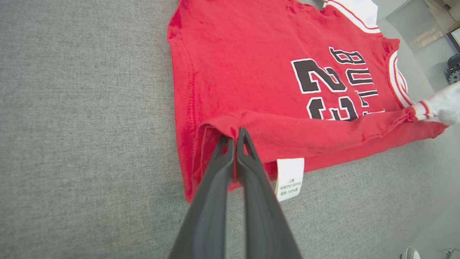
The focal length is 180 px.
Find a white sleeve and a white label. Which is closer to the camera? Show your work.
White sleeve: at (358, 10), depth ≈ 30.2 cm
White label: at (289, 166), depth ≈ 14.2 cm
Comparison: 14.2 < 30.2
Answer: white label
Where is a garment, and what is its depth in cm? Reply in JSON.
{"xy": [288, 74], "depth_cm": 20.5}
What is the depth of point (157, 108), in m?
0.138
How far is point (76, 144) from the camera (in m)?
0.112
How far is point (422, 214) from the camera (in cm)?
25.2
